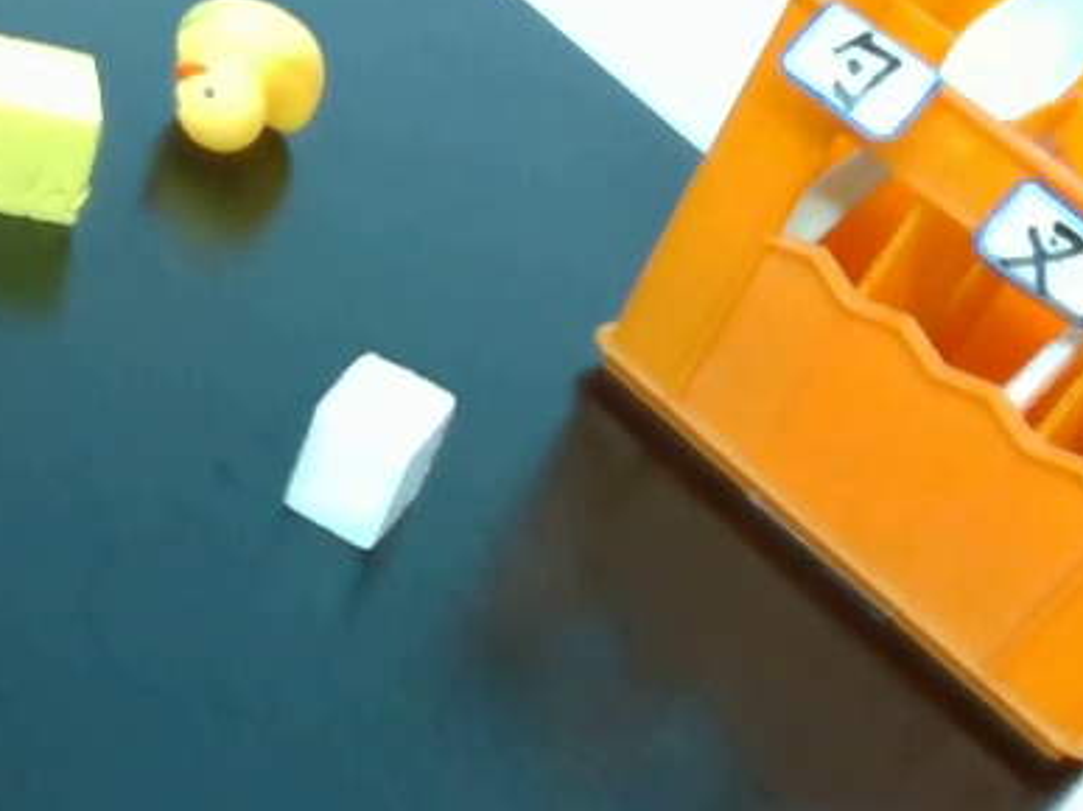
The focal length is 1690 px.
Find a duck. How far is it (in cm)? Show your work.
Position in the image: (250, 60)
Edges: (177, 74), (323, 74)
Span in the image = 323 - 177 = 146 px
Physical span ≈ 4.9 cm
Depth = focal length · physical span / span in the image = 1690 · 4.9 / 146 = 56.7 cm
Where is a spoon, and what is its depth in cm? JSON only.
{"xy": [1020, 54], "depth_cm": 48.2}
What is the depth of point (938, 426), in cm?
48.0
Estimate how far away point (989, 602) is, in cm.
49.0
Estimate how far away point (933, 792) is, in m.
0.469
